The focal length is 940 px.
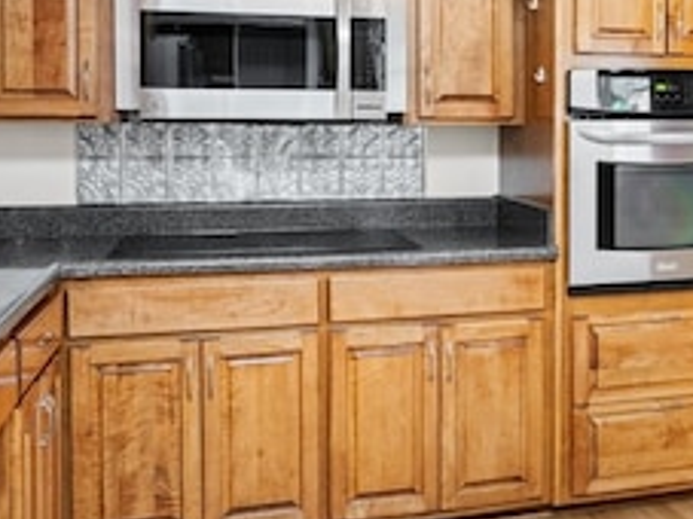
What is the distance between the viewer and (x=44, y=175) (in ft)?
11.2

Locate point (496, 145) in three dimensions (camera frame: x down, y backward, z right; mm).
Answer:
(-448, -3611, 590)

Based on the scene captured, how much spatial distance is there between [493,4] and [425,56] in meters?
0.32

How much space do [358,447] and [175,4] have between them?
1498mm

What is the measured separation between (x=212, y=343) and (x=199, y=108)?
0.75m

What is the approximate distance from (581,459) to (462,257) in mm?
792

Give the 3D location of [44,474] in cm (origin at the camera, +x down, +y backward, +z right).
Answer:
(50, -255, -71)

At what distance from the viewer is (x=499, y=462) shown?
3120 mm

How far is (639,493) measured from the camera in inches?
126

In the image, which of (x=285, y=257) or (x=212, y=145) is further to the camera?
(x=212, y=145)

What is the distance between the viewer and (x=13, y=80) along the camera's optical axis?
10.0ft

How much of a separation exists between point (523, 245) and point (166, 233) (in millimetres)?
1242

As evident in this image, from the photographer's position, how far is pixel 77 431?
9.50 feet

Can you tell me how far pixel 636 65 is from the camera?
3.02 meters

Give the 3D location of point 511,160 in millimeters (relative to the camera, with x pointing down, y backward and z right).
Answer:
(-375, -3479, 626)

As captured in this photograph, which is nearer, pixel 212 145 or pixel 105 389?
pixel 105 389

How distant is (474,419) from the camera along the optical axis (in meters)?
3.09

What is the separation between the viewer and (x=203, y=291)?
9.47 ft

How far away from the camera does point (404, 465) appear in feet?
10.1

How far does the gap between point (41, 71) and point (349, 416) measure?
1439 millimetres
